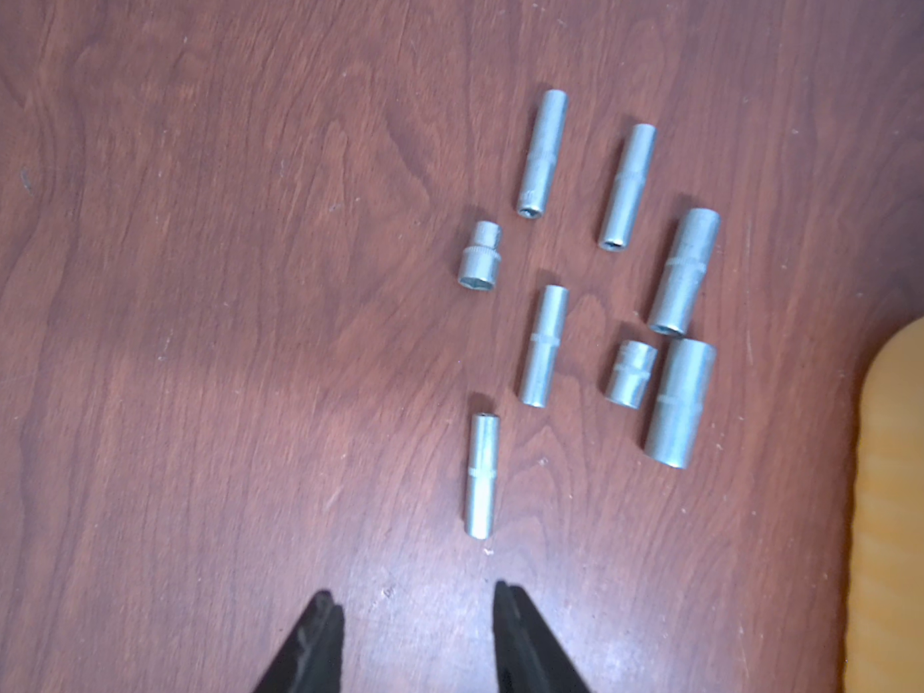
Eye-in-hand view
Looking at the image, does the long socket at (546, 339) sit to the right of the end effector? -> Yes.
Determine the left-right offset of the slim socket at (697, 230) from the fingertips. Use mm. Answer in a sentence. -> To line the gripper up with the slim socket at (697, 230), it needs to move 111 mm right.
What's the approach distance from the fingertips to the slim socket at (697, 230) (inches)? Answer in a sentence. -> In the gripper's forward direction, the gap from the tips to the slim socket at (697, 230) measures 4.7 in.
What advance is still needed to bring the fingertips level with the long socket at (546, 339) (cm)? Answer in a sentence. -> Measured along the approach axis, the fingertips are short of the long socket at (546, 339) by 10.1 cm.
